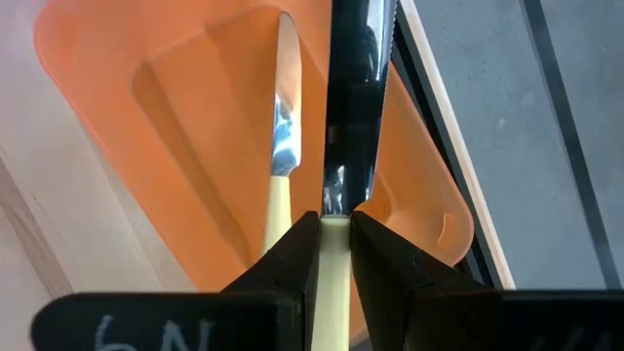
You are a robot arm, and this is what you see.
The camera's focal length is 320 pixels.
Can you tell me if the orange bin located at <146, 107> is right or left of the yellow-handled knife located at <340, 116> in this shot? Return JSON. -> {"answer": "left"}
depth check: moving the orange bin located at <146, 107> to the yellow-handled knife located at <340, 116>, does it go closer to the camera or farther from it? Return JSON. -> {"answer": "closer"}
